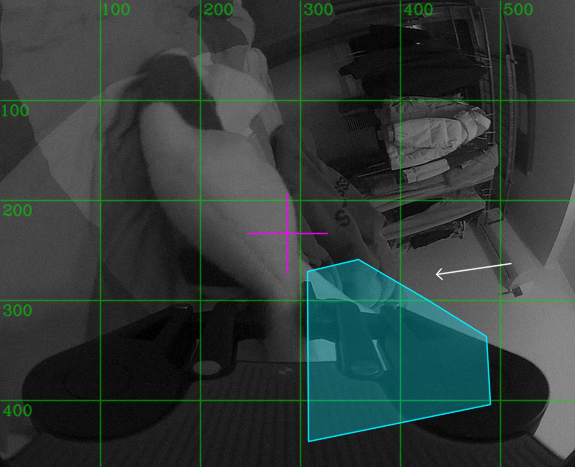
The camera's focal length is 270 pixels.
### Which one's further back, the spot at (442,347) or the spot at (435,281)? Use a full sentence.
Between the spot at (435,281) and the spot at (442,347), the one that lies farther from the camera is the spot at (435,281).

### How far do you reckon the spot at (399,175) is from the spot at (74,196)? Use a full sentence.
The spot at (399,175) and the spot at (74,196) sit about 1.88 m from each other.

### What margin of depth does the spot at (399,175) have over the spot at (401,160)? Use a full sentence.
How much farther the spot at (399,175) is than the spot at (401,160) from the camera: 0.29 m.

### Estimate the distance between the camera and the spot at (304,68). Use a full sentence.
The range from the camera to the spot at (304,68) is 2.11 m.

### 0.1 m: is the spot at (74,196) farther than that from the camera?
yes

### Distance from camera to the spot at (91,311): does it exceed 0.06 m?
yes

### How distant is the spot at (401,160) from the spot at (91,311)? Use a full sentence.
Measured point to point, the spot at (91,311) and the spot at (401,160) are 1.61 m apart.

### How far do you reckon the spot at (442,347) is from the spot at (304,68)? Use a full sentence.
From the spot at (442,347) to the spot at (304,68) it is 2.50 m.

